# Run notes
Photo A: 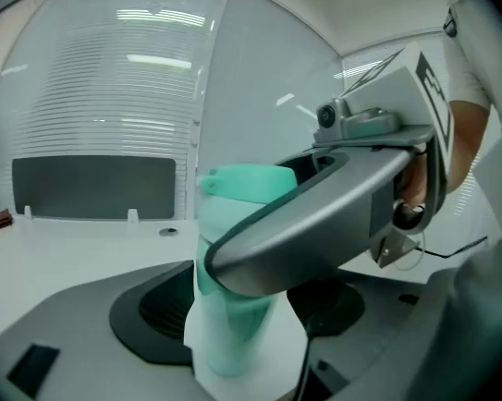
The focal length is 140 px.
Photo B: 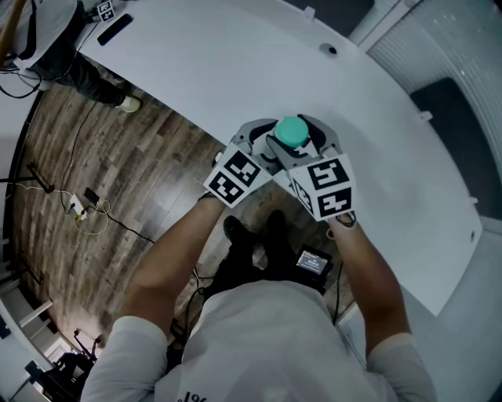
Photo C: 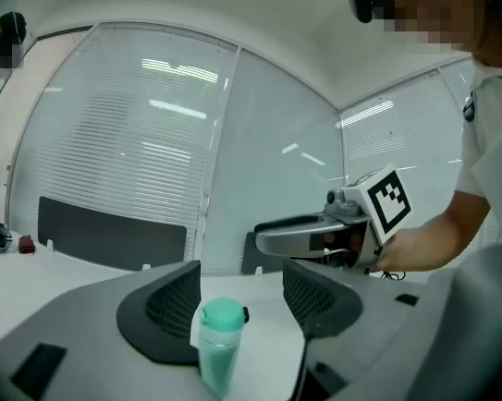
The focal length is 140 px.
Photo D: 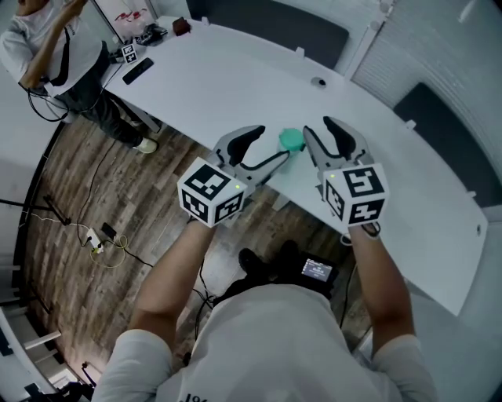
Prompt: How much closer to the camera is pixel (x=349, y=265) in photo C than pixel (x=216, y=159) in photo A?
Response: 457mm.

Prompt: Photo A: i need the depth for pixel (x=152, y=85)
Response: 377mm.

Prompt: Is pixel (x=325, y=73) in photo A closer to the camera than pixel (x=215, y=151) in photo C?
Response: No.

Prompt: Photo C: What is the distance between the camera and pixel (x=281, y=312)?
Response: 463mm.

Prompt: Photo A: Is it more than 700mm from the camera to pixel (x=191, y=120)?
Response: No.

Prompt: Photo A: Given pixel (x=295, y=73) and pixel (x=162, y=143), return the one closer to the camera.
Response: Pixel (x=162, y=143).

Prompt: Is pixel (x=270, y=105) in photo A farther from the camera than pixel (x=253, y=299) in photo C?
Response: Yes.

